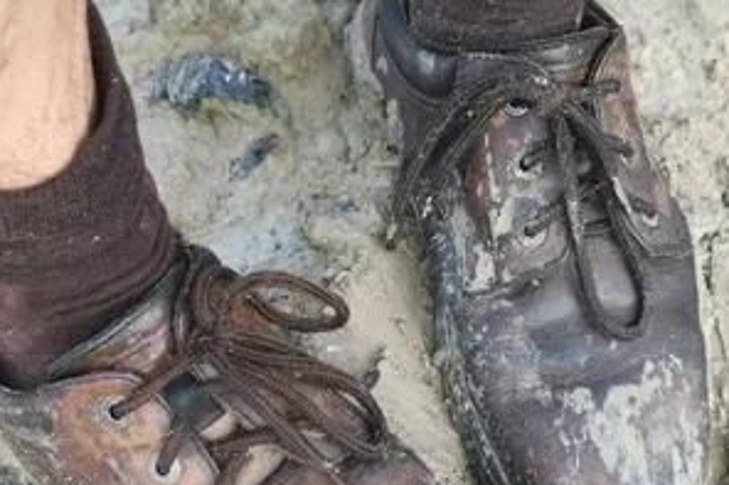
1. Would the boot lace at column 545, row 156 be farther from the viewpoint than the dark sock at column 38, row 235?
Yes
2. what's the real distance the muddy boot at column 552, row 269 to the dark sock at column 38, row 235
243 mm or so.
3. Which sits closer to the camera, the muddy boot at column 552, row 269 or the ribbed sock cuff at column 28, row 208, in this frame?
The ribbed sock cuff is closer to the camera.
